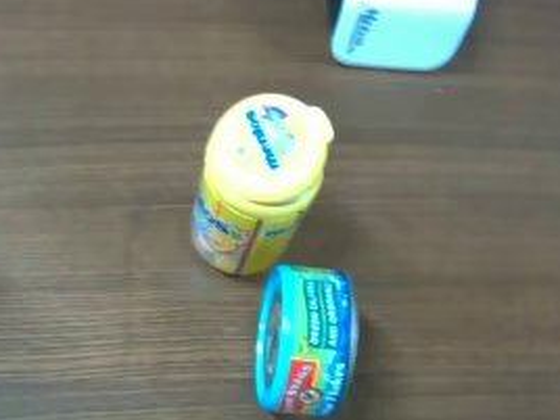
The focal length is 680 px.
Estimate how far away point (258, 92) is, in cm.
45.0
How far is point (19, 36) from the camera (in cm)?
44.0
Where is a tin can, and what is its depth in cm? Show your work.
Pixel: (310, 308)
Edges: (300, 414), (313, 268)
Size in the image = sqrt((313 - 300)**2 + (414 - 268)**2) = 147 px
True size ~ 6.9 cm
Depth = focal length * true size / size in the image = 680 * 6.9 / 147 = 31.9 cm
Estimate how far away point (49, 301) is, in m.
0.370
